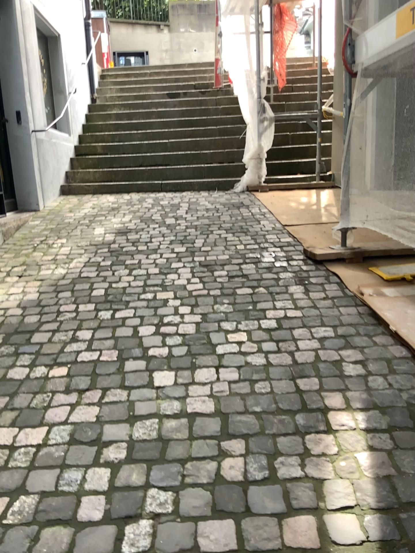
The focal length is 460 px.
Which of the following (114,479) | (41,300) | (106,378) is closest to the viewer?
(114,479)

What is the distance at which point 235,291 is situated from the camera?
2.61 metres

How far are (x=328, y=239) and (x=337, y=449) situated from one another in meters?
2.10

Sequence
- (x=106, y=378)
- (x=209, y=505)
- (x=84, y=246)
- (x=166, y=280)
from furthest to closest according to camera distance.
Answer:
(x=84, y=246)
(x=166, y=280)
(x=106, y=378)
(x=209, y=505)

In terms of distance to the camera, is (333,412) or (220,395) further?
(220,395)

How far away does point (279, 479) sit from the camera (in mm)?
1333

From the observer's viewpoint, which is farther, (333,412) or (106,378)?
(106,378)

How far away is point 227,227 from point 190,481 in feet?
9.04

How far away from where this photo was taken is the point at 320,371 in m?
1.85

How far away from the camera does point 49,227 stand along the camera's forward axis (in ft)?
13.4

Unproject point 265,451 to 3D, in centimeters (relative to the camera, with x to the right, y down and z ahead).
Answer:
(19, 57, 144)

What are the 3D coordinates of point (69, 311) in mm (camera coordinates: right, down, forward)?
(-744, 220, 2475)

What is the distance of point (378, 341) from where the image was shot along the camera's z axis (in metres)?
2.04

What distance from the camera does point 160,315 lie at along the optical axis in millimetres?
2385

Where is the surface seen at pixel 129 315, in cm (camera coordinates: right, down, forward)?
(-40, 24, 240)

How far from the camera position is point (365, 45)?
8.17 feet

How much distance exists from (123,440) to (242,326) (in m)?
0.89

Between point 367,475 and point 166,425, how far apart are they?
659 millimetres

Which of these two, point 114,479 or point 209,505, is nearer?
point 209,505

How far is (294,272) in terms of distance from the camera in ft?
9.35

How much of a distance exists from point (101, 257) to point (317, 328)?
1728 millimetres

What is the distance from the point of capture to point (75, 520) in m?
1.24

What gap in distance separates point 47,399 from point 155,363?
454 millimetres
